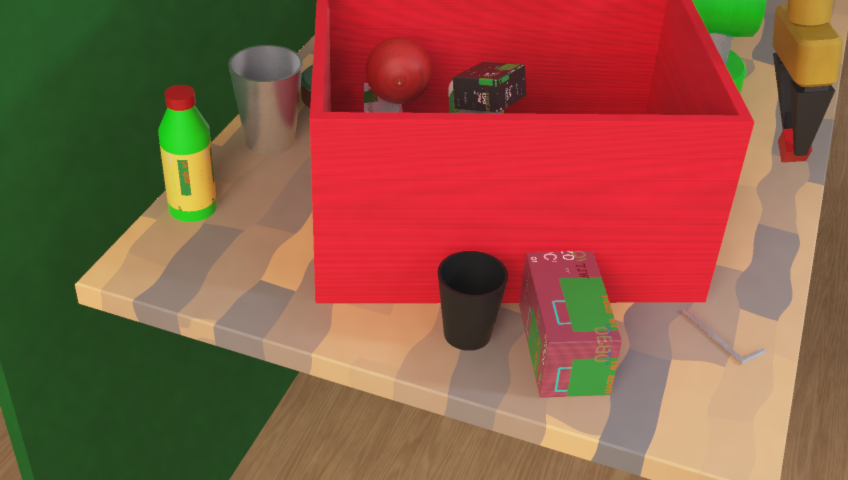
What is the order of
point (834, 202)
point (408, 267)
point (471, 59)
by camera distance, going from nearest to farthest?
point (408, 267) → point (471, 59) → point (834, 202)

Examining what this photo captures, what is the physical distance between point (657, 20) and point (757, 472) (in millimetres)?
537

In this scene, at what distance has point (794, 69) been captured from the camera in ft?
3.439

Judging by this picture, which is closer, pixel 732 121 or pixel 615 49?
pixel 732 121

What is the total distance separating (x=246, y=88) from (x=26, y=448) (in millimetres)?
515

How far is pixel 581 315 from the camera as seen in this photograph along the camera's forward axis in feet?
3.287

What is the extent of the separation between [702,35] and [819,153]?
33.0cm

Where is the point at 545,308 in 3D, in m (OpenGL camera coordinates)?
(0.111, -0.063, -1.007)

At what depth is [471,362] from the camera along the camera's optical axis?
105.0cm

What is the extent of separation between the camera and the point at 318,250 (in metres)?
1.062

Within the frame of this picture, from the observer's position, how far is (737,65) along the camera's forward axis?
1.445 meters

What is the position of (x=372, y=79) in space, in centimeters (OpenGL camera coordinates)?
(-5.5, 17.1, -117.1)

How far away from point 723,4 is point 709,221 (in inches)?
15.97

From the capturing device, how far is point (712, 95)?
1075mm

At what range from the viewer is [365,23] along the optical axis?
123.1 cm

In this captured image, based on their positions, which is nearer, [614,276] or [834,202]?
[614,276]

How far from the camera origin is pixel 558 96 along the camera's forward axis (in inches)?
51.35
